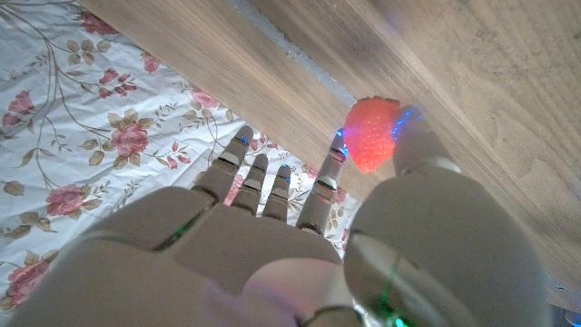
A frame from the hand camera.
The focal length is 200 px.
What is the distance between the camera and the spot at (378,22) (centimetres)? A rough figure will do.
15
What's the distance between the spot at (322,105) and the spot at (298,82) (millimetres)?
43
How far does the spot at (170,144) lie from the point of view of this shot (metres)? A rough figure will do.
0.39
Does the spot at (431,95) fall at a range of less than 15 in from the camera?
Yep
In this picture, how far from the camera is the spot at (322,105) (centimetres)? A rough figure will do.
27
